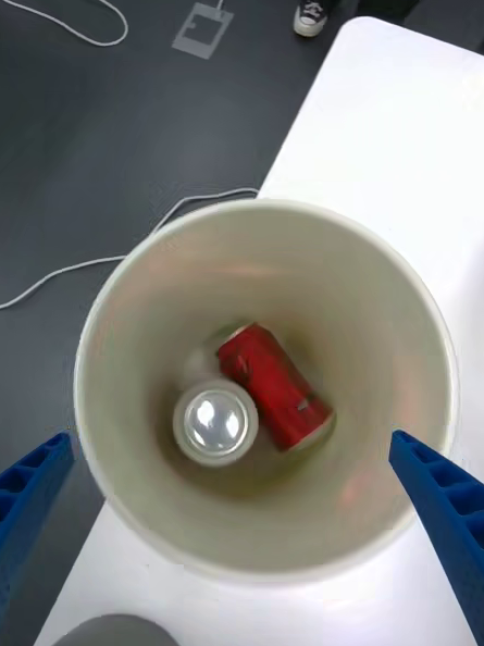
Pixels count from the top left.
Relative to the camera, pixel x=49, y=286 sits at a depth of 50.8 in.
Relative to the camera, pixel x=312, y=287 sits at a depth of 12.5 in.
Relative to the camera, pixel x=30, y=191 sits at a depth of 54.6 in.
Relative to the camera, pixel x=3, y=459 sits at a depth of 45.2 in.
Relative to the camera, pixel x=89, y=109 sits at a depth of 58.6 in.
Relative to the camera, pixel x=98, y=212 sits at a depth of 53.8 in.
